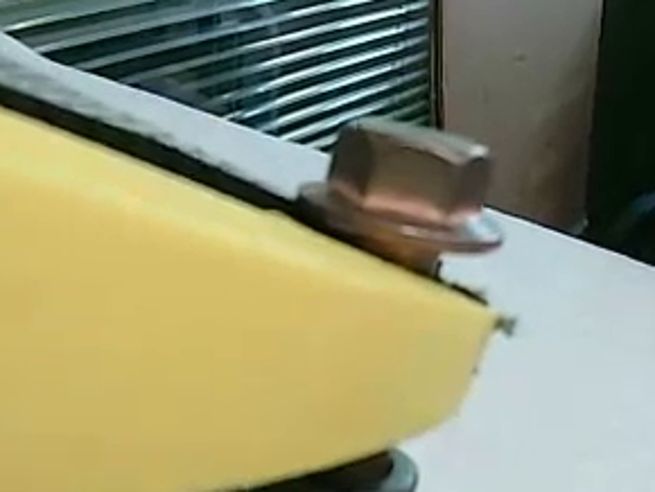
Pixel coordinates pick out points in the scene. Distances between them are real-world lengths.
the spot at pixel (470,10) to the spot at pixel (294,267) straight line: 1743 millimetres
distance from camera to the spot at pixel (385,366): 97 millimetres
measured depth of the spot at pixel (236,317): 81 millimetres
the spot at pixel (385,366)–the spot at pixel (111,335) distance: 33 millimetres
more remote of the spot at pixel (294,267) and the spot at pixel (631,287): the spot at pixel (631,287)
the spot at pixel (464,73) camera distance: 1812 millimetres
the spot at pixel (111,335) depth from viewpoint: 72 millimetres
